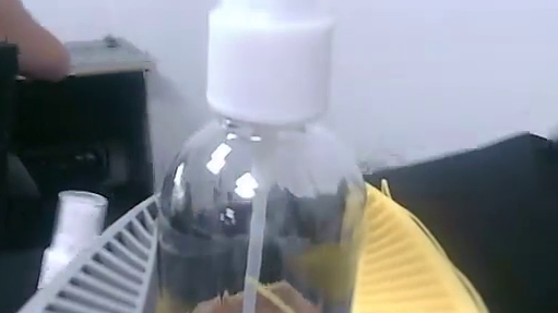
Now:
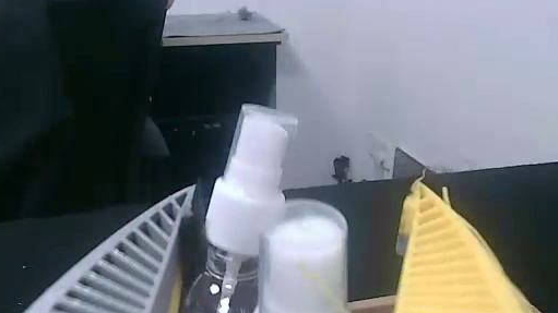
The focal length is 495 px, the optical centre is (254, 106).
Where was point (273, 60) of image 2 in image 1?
[142, 87]
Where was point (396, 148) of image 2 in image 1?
hidden
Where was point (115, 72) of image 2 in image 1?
out of view
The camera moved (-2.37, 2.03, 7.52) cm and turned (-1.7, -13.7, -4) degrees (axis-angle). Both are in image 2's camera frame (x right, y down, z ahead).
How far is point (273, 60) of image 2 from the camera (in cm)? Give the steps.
In image 1: (142, 87)
Lens distortion: small
With the camera's turn undone = (142, 87) rotated by (1.7, 13.7, 4) degrees = (264, 69)
Shift in x = 264 − 273 = -9 px, too small to triangulate
Depth by eye ≈ 156.7 cm
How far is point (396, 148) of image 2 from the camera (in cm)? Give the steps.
In image 1: hidden, so can't triangulate
Depth by eye ≈ 138.2 cm
